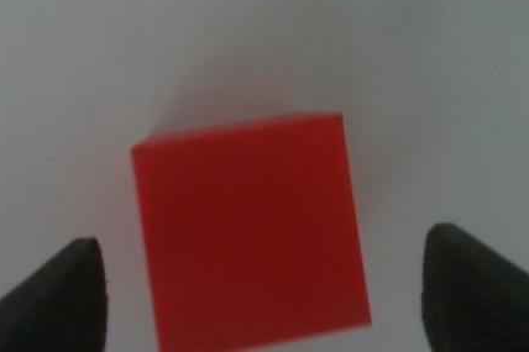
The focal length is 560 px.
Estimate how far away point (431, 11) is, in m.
0.186
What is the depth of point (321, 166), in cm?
14.5
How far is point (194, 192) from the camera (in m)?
0.139
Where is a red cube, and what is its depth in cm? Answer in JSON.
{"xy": [252, 230], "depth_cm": 14.0}
